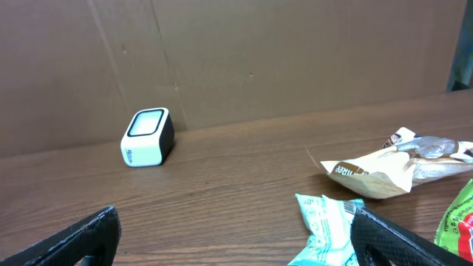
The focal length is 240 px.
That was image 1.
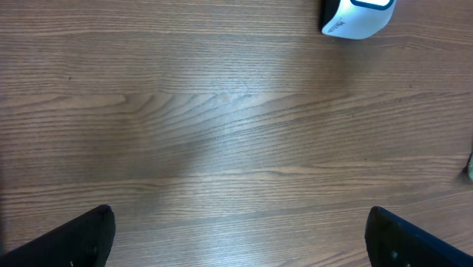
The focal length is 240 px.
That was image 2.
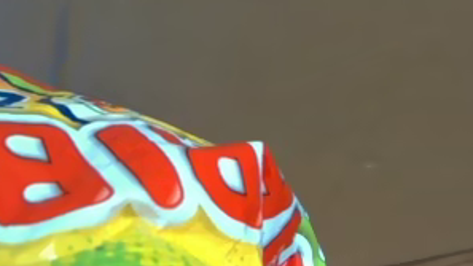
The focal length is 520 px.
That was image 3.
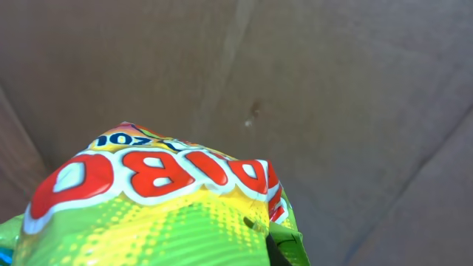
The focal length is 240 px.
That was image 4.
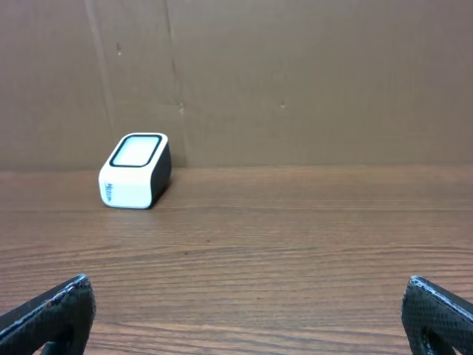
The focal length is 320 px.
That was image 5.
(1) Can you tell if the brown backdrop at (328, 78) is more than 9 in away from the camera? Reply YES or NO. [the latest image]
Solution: YES
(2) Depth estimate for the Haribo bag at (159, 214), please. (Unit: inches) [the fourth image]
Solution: Looks like 2.4 in.
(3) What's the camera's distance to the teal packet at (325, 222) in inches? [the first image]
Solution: Close to 10.4 in.
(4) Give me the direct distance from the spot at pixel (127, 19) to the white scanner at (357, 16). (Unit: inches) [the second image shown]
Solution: About 12.9 in, straight-line.
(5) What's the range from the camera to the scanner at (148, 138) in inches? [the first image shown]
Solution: Approximately 19.4 in.
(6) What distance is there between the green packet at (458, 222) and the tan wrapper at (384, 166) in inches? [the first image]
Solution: The distance is about 3.4 in.
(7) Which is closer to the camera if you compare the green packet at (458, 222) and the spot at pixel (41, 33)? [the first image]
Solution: That would be the green packet at (458, 222).
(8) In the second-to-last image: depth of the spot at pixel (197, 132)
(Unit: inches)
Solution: 7.9 in.
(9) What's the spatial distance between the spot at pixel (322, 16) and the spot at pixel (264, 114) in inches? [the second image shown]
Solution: They're about 7.6 in apart.
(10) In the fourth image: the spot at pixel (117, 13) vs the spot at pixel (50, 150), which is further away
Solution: Farther: the spot at pixel (50, 150)
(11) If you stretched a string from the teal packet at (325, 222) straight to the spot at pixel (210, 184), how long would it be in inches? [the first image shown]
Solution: Just about 8.3 in.
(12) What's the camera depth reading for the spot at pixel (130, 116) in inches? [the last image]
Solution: It's roughly 25.1 in from the lens.
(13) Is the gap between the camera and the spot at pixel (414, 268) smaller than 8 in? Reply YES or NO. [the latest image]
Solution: NO
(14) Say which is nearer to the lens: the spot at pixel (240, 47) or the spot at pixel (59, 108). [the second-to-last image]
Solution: It's the spot at pixel (240, 47).
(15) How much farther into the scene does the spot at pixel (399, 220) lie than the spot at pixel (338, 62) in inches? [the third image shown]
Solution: My estimate is 5.5 in.
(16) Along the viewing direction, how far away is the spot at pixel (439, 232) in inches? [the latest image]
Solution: About 16.1 in from the camera.
